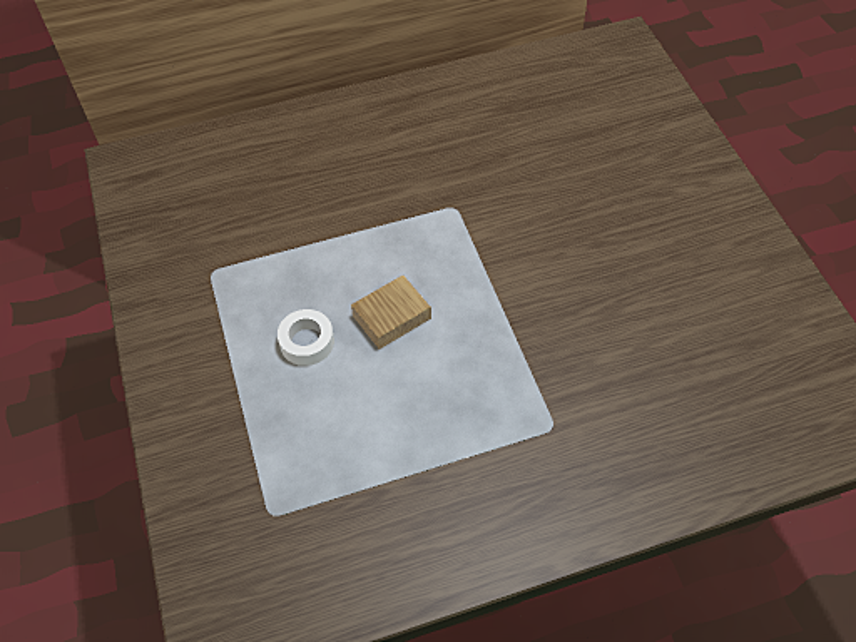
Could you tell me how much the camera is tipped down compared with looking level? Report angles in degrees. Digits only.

57

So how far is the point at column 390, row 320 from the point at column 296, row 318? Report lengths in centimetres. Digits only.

9.4

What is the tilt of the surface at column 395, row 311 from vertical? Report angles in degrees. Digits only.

90

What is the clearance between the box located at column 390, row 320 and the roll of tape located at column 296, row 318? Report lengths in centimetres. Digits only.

2.7

